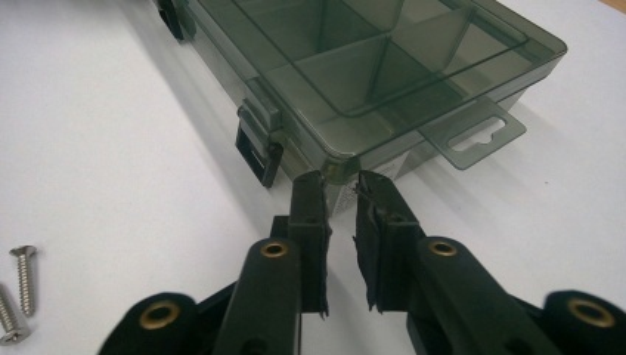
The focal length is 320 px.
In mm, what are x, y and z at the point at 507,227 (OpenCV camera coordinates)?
(88, 22, 144)

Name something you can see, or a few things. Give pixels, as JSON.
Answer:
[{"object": "latch", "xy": [253, 151]}]

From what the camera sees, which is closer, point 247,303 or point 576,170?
point 247,303

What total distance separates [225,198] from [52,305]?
6.9 centimetres

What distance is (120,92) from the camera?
16.9cm

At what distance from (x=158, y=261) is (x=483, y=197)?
145 millimetres

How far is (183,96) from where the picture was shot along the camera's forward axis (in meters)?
0.171

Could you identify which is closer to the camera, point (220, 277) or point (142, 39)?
point (220, 277)

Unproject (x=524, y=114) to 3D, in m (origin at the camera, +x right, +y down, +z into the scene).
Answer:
(0.126, -0.037, 0.189)

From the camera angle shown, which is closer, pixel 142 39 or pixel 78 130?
pixel 78 130

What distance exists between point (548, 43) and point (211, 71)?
168 mm

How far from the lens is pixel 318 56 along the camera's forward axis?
0.427ft

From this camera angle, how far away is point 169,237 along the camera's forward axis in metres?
0.127

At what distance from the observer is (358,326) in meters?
0.115

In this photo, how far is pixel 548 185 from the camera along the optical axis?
160mm

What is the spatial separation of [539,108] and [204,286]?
0.209m

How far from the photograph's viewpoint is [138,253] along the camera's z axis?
0.401ft

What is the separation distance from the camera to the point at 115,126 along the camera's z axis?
0.156 meters
